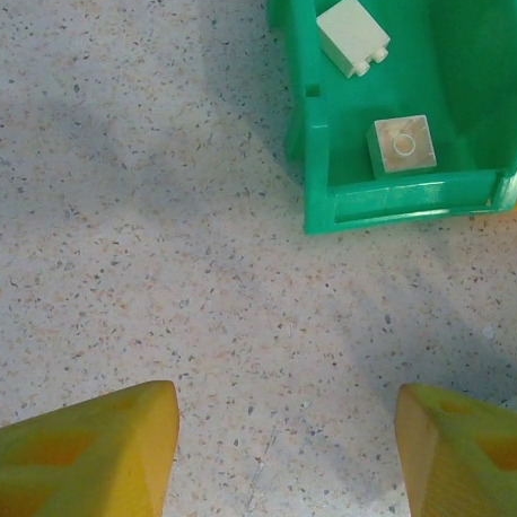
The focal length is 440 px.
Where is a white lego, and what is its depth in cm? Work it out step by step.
Location: (353, 40)
Edges: (327, 10), (370, 60)
Size in pixels = √((370 − 327)² + (60 − 10)²) = 66 px
Physical size ≈ 4.1 cm
Distance from the camera = focal length × physical size / size in pixels = 440 × 4.1 / 66 = 27.3 cm
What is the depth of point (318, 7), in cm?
28.7
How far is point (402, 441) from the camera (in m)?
0.089
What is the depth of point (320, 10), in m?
0.287
